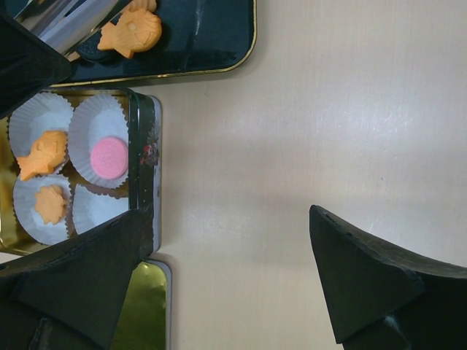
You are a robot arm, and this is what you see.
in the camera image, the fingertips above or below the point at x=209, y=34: Below
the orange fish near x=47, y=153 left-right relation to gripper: Left
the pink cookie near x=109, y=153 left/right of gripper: Left
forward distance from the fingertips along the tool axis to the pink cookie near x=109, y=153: 13.0 centimetres
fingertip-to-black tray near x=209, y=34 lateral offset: 1.8 centimetres to the left
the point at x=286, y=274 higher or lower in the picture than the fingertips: Lower
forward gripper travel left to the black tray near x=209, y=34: 19.9 centimetres
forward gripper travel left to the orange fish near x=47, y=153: 13.1 centimetres
